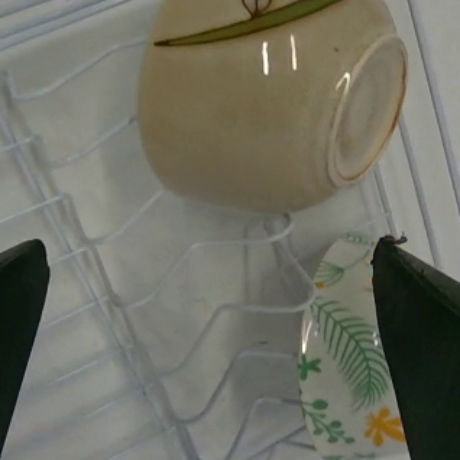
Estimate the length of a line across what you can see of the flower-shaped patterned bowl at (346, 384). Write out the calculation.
Real size ~ 9.4 cm
Edge pixels: (327, 253), (358, 457)
Size in the image = sqrt((358 - 327)**2 + (457 - 253)**2) = 206 px
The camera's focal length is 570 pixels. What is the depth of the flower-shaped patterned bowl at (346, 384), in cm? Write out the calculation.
Depth = focal length * real size / size in the image = 570 * 9.4 / 206 = 26.0 cm
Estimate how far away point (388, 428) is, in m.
0.248
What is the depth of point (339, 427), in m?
0.251
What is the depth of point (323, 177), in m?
0.208
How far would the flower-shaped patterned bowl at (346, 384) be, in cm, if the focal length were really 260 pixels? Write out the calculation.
Depth = focal length * real size / size in the image = 260 * 9.4 / 206 = 11.9 cm
